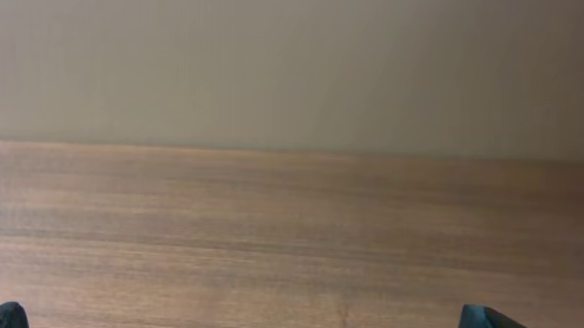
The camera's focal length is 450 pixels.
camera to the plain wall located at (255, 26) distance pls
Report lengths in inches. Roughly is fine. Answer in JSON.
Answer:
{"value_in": 22}
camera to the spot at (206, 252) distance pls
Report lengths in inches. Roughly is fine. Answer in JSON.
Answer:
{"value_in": 16}
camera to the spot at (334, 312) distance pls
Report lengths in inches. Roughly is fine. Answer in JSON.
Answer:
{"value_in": 14}
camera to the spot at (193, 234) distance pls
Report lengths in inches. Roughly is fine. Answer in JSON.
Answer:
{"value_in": 17}
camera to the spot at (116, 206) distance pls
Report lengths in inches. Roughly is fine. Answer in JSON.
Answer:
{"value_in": 19}
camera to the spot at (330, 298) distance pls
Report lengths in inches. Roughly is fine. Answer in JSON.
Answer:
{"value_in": 15}
